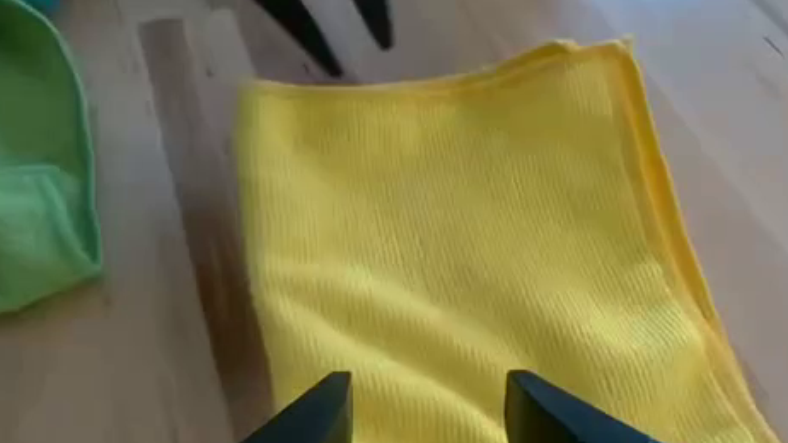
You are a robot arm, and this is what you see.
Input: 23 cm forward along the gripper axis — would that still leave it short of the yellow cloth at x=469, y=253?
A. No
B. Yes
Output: A.
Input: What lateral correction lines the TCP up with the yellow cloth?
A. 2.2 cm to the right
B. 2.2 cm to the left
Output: A.
